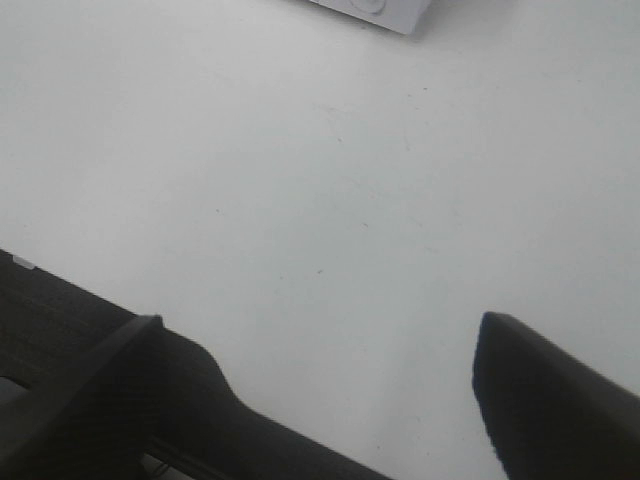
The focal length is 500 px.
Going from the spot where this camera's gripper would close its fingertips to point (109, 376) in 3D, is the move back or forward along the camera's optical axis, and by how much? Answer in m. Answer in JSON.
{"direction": "back", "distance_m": 0.031}

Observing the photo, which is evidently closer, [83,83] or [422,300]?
[422,300]

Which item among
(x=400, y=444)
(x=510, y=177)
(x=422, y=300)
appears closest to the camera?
(x=400, y=444)

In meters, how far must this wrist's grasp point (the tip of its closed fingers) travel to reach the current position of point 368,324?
0.268

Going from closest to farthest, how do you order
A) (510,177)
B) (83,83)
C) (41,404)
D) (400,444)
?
(41,404) → (400,444) → (510,177) → (83,83)

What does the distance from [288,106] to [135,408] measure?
0.371 m

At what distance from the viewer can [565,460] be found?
8.4 centimetres

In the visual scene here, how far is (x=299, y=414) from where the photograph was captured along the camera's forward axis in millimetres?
361

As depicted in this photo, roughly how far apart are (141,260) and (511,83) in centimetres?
35.4

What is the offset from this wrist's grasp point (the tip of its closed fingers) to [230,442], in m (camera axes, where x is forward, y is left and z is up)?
(0.232, 0.063, -0.124)

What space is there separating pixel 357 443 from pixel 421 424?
4.8 centimetres

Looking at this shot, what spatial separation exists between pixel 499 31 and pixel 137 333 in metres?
0.463

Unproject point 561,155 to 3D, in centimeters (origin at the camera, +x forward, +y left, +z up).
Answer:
(42.6, -20.4, 5.5)

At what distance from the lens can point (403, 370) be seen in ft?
1.215

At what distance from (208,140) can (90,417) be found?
37.1 cm

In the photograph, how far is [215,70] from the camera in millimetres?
458

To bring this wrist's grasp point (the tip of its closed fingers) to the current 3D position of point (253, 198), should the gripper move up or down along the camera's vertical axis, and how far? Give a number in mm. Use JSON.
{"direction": "up", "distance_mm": 50}

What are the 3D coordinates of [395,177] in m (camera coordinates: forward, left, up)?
(0.421, -0.064, 0.037)

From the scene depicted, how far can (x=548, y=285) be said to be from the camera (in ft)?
1.277

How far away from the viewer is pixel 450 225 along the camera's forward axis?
0.406m

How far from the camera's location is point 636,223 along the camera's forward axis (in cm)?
40.6

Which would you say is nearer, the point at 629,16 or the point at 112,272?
the point at 112,272

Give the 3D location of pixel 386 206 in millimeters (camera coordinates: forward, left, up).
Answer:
(413, -55, 12)

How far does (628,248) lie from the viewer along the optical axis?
39.9cm

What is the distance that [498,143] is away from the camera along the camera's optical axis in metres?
0.430

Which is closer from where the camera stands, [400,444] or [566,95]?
[400,444]

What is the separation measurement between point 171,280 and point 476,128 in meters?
0.286
